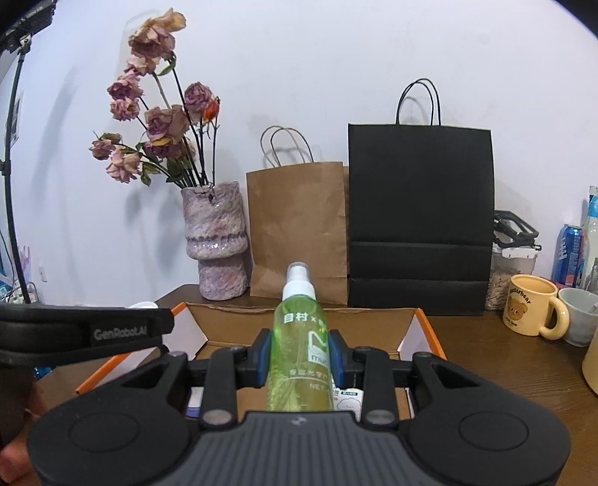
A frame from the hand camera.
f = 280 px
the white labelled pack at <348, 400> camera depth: 21.5 centimetres
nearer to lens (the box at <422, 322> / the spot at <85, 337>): the spot at <85, 337>
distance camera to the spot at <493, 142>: 43.7 centimetres
